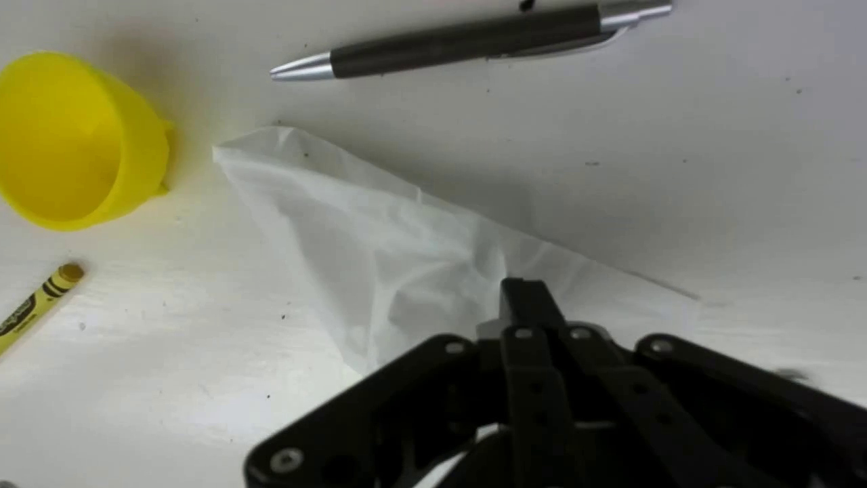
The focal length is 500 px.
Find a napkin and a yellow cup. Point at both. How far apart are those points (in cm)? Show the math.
Napkin: pixel (400, 238), depth ≈ 18.1 cm
Yellow cup: pixel (144, 144), depth ≈ 17.6 cm
Offset in the image plane ≈ 9.6 cm
Depth offset = 18.1 - 17.6 = 0.5 cm
Straight-line distance = √(offset in the image plane² + depth offset²) = √(9.6² + 0.5²) = 9.6 cm
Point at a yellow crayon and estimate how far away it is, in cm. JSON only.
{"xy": [33, 307], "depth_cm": 21.3}
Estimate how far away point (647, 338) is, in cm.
12.5
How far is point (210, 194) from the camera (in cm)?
20.0
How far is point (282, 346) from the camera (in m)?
0.203
